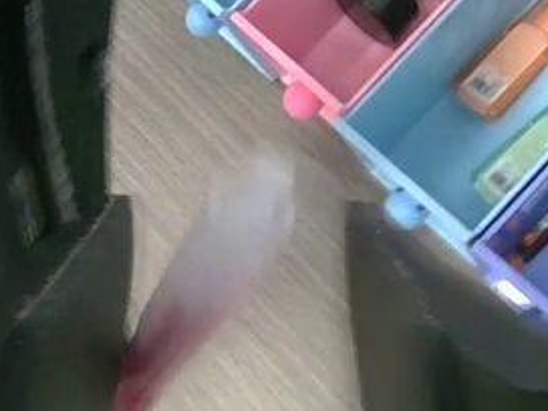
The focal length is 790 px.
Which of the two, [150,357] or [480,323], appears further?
[150,357]

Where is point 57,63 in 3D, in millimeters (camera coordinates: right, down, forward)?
(-41, -27, 145)

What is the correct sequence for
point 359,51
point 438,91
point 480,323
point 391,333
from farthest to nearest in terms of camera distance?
point 359,51 > point 438,91 > point 391,333 > point 480,323

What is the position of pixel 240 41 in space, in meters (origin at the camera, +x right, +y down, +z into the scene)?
(-0.017, -0.086, 0.406)

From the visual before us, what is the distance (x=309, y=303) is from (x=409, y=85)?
117mm

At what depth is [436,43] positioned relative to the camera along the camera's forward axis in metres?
0.342

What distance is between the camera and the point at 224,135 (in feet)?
1.408

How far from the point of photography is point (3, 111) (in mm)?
146

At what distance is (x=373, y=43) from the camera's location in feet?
1.346

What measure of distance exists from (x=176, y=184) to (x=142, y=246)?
0.125ft

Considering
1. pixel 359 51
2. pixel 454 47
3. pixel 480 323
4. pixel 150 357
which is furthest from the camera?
pixel 359 51

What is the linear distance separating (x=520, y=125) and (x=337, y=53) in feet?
0.332

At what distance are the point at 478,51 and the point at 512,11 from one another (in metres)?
0.025

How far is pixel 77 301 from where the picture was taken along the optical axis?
0.366 ft

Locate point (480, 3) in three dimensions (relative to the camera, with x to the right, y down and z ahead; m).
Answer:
(0.092, -0.090, 0.345)

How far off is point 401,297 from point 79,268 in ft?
0.148

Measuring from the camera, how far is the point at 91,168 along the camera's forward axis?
158 mm

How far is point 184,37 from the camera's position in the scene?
45.3 centimetres

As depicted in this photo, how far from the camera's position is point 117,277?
0.143 meters

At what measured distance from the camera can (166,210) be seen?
0.429 m

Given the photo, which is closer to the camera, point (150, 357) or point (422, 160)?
point (150, 357)

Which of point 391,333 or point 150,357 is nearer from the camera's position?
point 391,333

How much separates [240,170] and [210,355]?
0.316 feet
